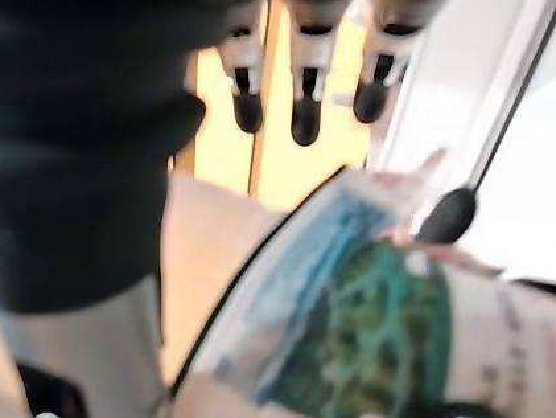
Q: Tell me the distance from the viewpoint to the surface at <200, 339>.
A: Depth: 7.5 cm.
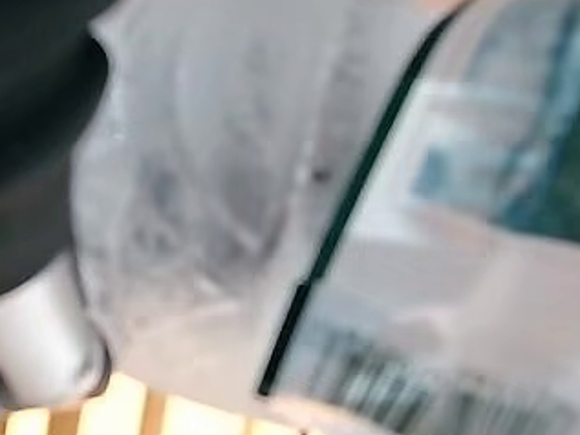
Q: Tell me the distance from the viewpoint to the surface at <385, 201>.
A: Depth: 7.7 cm.
